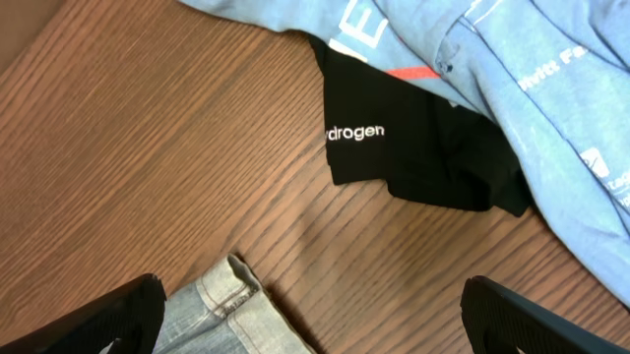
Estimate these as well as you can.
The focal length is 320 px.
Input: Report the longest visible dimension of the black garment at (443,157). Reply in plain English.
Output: The longest measurement of the black garment at (443,157) is around 14.7 cm.
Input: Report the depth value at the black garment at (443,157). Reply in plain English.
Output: From where the picture was taken, the black garment at (443,157) is about 21.0 cm away.
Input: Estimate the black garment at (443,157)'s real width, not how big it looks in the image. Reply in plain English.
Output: To grasp the black garment at (443,157), the gripper must open about 6.9 cm.
